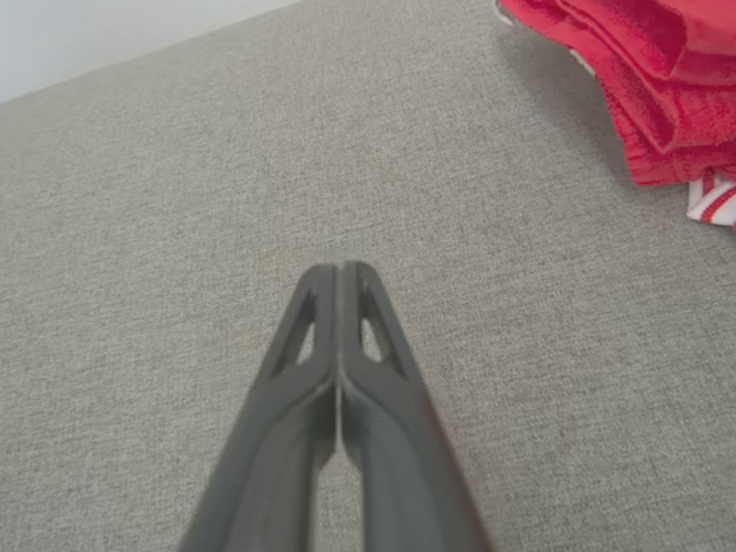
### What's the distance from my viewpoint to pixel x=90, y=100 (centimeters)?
about 38.3 centimeters

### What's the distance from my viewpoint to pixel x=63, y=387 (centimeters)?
about 22.3 centimeters

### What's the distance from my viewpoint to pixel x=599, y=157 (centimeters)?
about 22.7 centimeters

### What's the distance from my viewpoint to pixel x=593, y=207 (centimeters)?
about 21.4 centimeters

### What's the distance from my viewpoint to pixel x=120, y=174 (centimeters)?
about 30.4 centimeters

